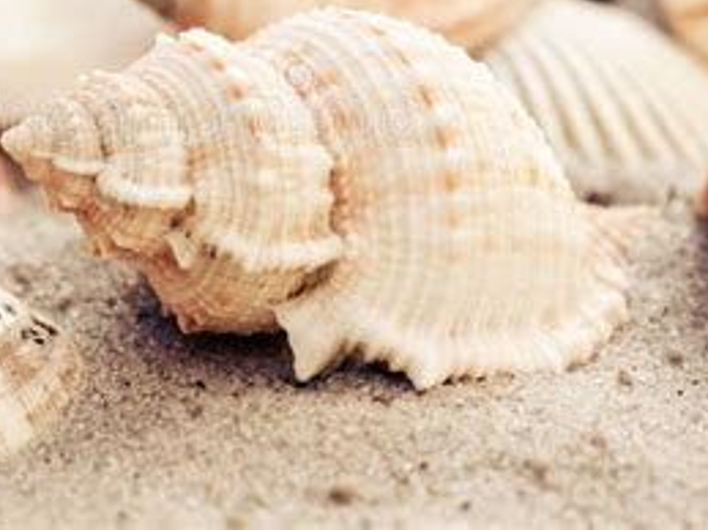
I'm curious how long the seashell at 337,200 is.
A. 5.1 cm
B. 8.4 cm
A
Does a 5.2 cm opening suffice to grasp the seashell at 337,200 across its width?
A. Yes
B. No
A
